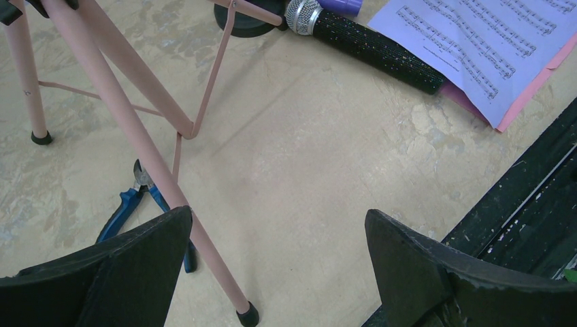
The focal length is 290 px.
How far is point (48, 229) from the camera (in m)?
0.357
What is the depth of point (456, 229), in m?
0.331
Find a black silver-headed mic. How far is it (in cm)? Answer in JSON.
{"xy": [373, 47], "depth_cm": 37.9}
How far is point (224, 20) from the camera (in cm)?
44.1
